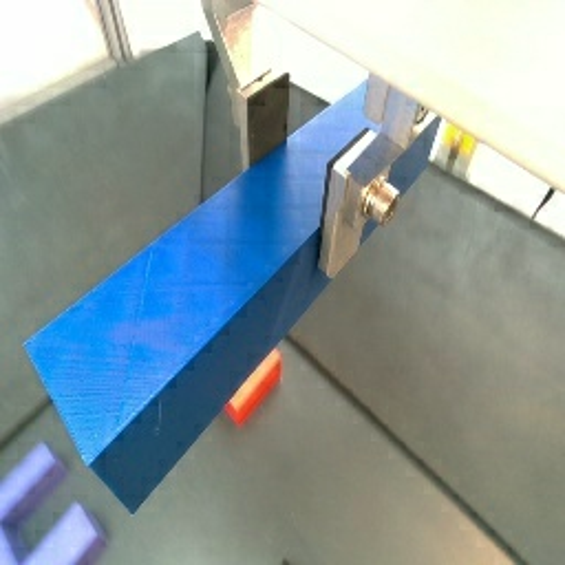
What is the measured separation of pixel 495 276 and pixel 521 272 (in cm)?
2.0

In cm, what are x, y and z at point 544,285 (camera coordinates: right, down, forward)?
(23.1, 0.1, 29.4)

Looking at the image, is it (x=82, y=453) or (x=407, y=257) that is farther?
(x=407, y=257)

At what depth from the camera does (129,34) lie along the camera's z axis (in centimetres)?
79.4

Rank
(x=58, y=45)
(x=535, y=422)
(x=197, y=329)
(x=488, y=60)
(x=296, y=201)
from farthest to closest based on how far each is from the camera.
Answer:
(x=58, y=45), (x=535, y=422), (x=296, y=201), (x=197, y=329), (x=488, y=60)

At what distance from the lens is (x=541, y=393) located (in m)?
0.30

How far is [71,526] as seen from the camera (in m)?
0.29

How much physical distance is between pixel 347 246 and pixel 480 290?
0.24m

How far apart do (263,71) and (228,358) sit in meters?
0.10

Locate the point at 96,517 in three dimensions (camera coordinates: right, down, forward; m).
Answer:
(-0.171, 0.166, 0.324)

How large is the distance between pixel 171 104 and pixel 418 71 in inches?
17.71

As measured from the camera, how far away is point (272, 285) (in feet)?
0.42

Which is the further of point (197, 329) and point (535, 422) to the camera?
point (535, 422)

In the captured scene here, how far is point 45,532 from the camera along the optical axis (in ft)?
1.04

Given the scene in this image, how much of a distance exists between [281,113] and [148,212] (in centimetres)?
32.8

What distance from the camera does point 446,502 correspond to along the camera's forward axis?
0.34 metres

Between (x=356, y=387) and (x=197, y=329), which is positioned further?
(x=356, y=387)

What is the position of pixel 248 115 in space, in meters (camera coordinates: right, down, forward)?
(-0.012, -0.053, 0.145)

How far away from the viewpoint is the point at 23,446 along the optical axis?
13.95 inches

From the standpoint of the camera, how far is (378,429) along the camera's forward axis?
14.54 inches

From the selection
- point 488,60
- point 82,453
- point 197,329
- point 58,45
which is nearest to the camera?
point 488,60

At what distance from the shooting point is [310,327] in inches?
16.06

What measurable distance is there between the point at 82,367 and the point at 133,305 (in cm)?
2.1
